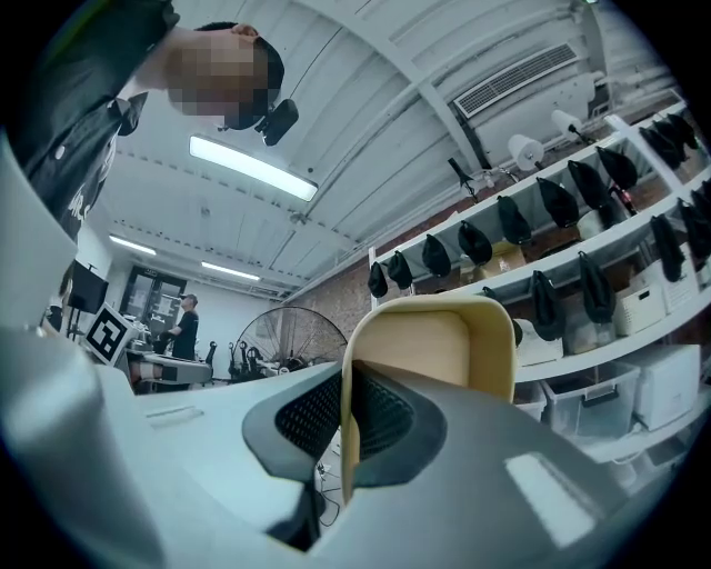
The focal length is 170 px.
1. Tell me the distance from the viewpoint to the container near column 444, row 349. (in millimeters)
I'd say 133 millimeters.
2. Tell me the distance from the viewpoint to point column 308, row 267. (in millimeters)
I'd say 3621 millimeters.
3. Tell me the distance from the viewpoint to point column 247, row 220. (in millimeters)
I'd say 2196 millimeters.
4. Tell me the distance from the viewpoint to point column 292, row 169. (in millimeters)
I'd say 1534 millimeters.
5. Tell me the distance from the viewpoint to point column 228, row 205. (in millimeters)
I'd say 1768 millimeters.
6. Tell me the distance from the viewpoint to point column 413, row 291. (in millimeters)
I'd say 1640 millimeters.
